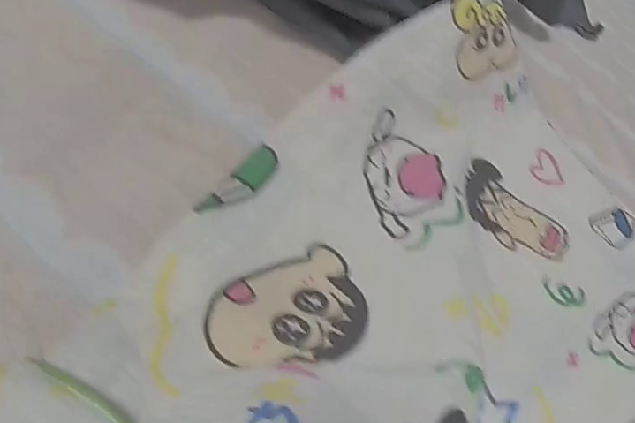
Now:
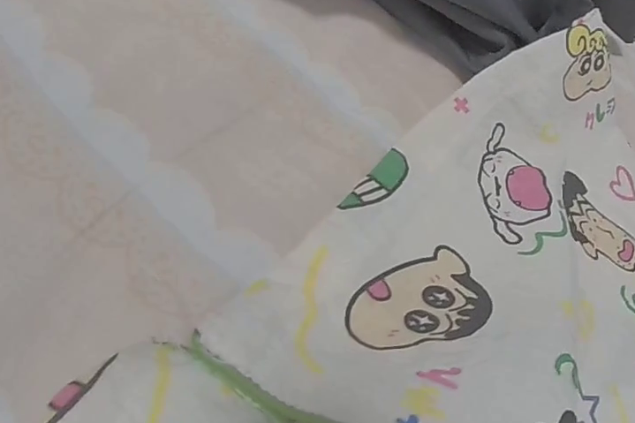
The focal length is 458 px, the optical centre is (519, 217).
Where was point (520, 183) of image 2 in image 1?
[413, 171]
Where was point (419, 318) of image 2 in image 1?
[289, 324]
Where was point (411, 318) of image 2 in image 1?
[280, 324]
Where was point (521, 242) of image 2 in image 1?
[408, 234]
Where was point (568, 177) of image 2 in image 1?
[477, 164]
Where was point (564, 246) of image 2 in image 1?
[463, 236]
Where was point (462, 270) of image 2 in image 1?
[339, 270]
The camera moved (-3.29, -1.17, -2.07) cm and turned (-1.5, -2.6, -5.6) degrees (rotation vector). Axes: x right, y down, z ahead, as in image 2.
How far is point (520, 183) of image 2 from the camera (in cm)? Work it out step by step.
In image 1: (413, 171)
Lens distortion: small
Without the rotation = (413, 171) rotated by (1.5, 2.6, 5.6) degrees = (440, 150)
Parallax in x = 440 - 520 = -80 px
Pixels from centre = 440 - 519 = -79 px
Depth = (focal length * move right - pixels from centre * move ahead) / parallax = (458 * (-3.29) - (-79) * (-2.07)) / (-80) = (-1506.82 - 163.53) / (-80) = -1670.35 / (-80) = 20.9 cm
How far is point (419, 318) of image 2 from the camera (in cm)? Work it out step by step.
In image 1: (289, 324)
Lens distortion: too large to triangulate
Depth by eye: about 14.6 cm
